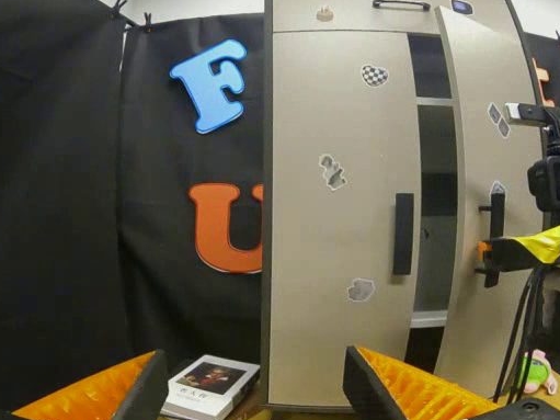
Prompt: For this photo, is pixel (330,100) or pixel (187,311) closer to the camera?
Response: Pixel (330,100).

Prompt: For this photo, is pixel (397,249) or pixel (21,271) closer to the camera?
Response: Pixel (397,249).

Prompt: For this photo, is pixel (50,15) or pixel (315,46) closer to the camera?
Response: Pixel (315,46).

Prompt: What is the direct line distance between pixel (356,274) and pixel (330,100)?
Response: 32.5 cm.

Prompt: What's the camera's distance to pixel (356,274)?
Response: 55.6 cm.

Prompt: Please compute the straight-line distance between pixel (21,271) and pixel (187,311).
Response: 53.7 cm.

